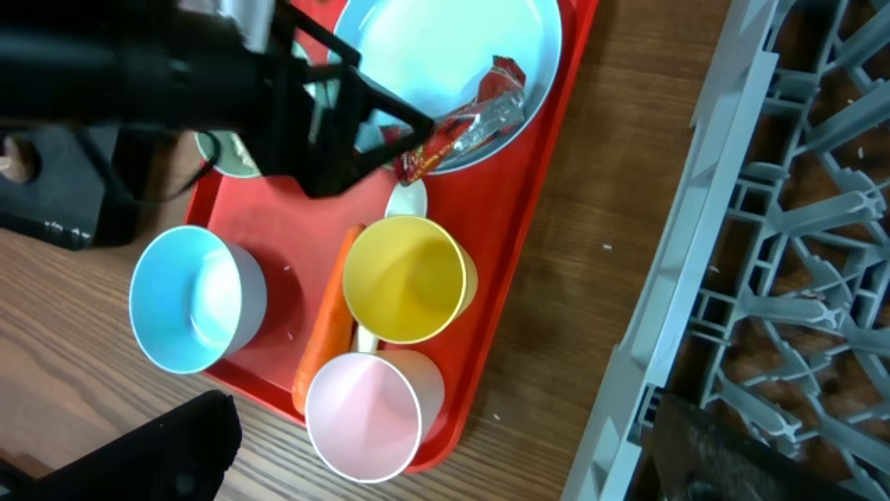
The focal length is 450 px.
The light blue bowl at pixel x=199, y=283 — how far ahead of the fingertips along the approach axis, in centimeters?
The light blue bowl at pixel x=199, y=283 is 28.9 cm ahead.
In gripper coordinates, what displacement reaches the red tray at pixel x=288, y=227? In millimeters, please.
In gripper coordinates, the offset from the fingertips to the red tray at pixel x=288, y=227 is 134 mm to the left, 74 mm down and 291 mm forward.
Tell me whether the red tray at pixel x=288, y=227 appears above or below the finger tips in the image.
The red tray at pixel x=288, y=227 appears above the finger tips in the image.
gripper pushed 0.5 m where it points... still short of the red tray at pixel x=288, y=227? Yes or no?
No
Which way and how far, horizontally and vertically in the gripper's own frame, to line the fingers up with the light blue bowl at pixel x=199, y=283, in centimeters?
To center the light blue bowl at pixel x=199, y=283 on the tool axis, the gripper moves 22.3 cm to the left and 12.9 cm down.
